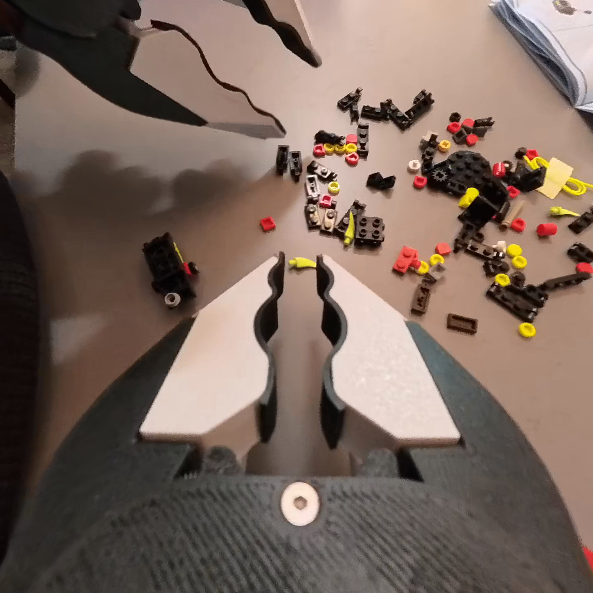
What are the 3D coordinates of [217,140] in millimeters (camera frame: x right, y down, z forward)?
(-57, -114, 226)

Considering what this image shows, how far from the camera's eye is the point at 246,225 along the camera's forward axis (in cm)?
20.3

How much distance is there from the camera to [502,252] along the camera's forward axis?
190 mm

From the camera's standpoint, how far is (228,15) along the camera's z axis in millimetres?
273

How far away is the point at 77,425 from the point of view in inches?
2.64

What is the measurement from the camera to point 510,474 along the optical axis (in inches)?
2.28

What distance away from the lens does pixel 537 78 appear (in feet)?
0.810

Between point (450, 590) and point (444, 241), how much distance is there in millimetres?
188

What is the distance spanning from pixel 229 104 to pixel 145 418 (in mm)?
155

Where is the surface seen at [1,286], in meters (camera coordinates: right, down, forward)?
(-0.140, -0.005, 0.153)

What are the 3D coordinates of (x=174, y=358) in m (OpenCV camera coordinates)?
(-0.031, 0.015, 0.082)

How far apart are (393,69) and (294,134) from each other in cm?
10.8

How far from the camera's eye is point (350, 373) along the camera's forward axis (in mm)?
78

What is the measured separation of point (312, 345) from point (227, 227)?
3.64 inches

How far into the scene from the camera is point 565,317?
18.2 centimetres

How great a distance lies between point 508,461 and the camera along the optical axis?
2.36 inches

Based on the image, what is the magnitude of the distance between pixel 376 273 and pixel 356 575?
0.162 m

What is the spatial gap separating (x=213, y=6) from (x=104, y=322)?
11.61 inches
